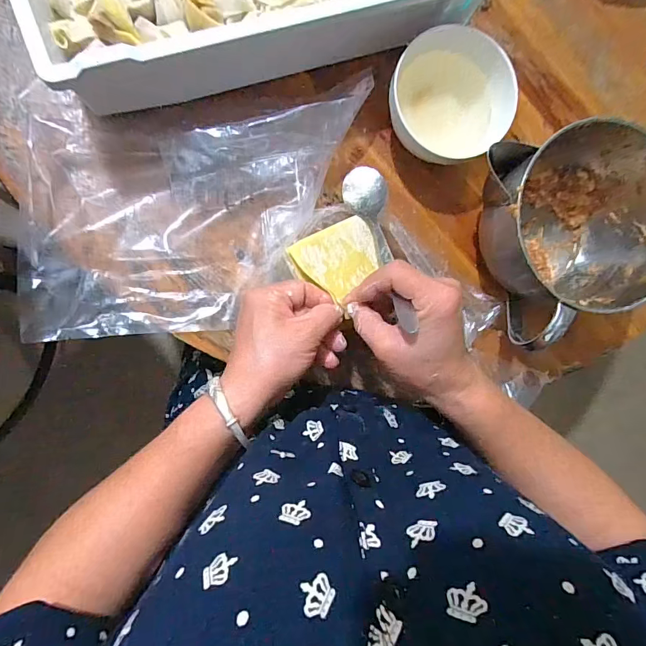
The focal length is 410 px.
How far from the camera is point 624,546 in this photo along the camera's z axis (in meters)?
0.293

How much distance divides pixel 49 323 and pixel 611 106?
0.606 m

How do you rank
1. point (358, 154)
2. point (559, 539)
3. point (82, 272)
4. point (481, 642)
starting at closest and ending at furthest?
point (481, 642), point (559, 539), point (82, 272), point (358, 154)

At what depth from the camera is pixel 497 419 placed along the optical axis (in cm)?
29.9

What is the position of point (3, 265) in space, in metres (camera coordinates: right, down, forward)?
(-0.282, -0.050, 0.362)

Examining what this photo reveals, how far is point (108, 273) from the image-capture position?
370mm

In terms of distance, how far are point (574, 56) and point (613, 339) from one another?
1.031 ft

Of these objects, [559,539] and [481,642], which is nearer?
[481,642]

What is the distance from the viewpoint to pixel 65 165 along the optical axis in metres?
0.352

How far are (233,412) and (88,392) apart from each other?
0.802m

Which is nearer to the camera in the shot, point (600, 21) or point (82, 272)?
point (82, 272)

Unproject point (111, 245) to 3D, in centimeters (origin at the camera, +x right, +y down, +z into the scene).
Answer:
(-19.1, -7.0, 37.0)

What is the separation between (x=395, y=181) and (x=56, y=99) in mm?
316

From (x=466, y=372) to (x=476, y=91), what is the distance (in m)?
0.283

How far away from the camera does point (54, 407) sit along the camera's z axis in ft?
2.911

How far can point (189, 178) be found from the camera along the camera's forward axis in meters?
0.364

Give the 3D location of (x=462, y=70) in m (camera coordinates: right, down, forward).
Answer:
(0.132, -0.239, 0.389)

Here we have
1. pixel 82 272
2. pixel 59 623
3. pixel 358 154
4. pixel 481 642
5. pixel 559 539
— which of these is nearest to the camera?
pixel 481 642

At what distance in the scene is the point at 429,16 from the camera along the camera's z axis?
0.361 meters

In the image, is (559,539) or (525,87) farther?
(525,87)

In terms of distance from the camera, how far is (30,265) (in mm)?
343

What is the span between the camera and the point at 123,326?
14.67 inches

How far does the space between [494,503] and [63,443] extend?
0.970m
